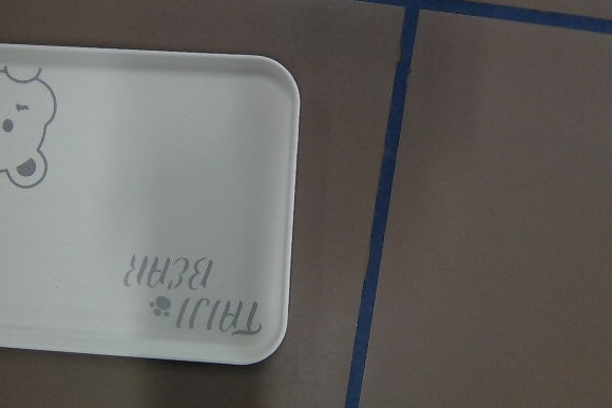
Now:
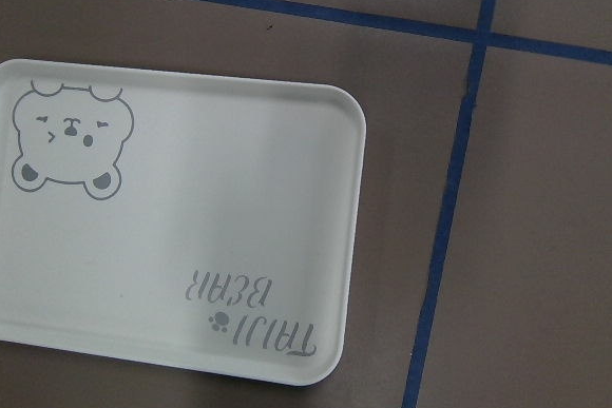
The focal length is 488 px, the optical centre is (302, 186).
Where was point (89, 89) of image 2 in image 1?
[4, 70]
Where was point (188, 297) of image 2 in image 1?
[127, 284]
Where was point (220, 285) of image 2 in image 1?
[159, 269]
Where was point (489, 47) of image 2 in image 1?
[421, 11]
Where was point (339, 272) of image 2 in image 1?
[280, 248]
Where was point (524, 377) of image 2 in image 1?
[468, 340]
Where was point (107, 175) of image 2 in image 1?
[31, 161]
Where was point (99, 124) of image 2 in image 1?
[19, 108]
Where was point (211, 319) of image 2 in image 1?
[152, 304]
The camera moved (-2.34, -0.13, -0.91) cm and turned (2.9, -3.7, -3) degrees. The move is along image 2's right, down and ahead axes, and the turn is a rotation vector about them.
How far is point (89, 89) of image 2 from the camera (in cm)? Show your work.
In image 1: (4, 70)
Lens distortion: small
Corrected for the turn = (4, 70) rotated by (-2.9, 3.7, 3) degrees = (54, 86)
Disparity in x = 54 - 89 = -35 px
Pixels from centre = 54 - 302 = -248 px
Depth = (focal length * move right - pixels from centre * move ahead) / disparity = (488 * (-2.34) - (-248) * (-0.91)) / (-35) = (-1141.92 - 225.68) / (-35) = -1367.6 / (-35) = 39.1 cm
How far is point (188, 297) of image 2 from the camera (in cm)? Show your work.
In image 1: (127, 284)
Lens distortion: small
Corrected for the turn = (127, 284) rotated by (-2.9, 3.7, 3) degrees = (155, 299)
Disparity in x = 155 - 188 = -33 px
Pixels from centre = 155 - 302 = -147 px
Depth = (focal length * move right - pixels from centre * move ahead) / disparity = (488 * (-2.34) - (-147) * (-0.91)) / (-33) = (-1141.92 - 133.77) / (-33) = -1275.69 / (-33) = 38.7 cm
